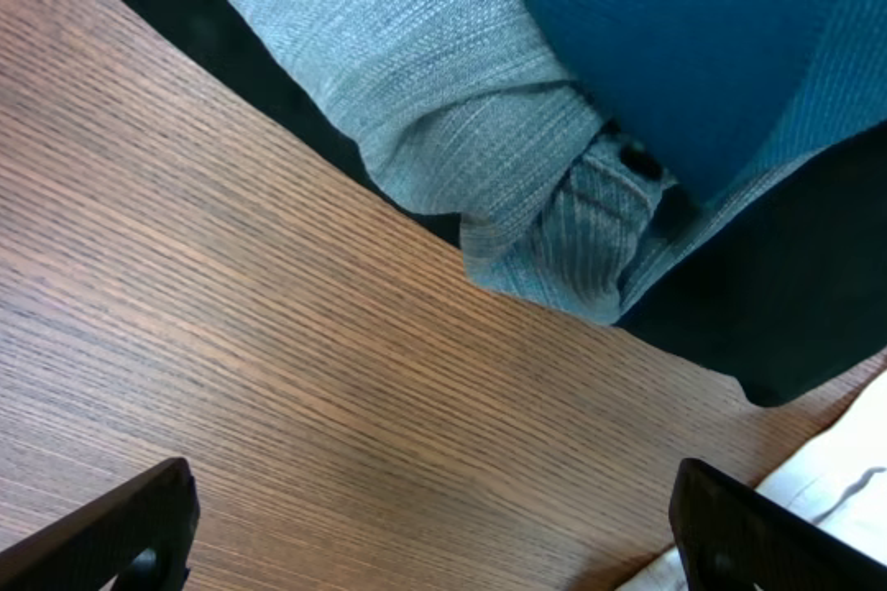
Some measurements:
Measured sideways from the fingers, the position of the white garment seen at (x=869, y=481) is 16.8 cm to the right.
To line the gripper up with the black garment seen at (x=792, y=296), it needs to move 9.4 cm to the right.
Measured along the approach axis, the fingertips are short of the black garment seen at (x=792, y=296) by 5.4 cm.
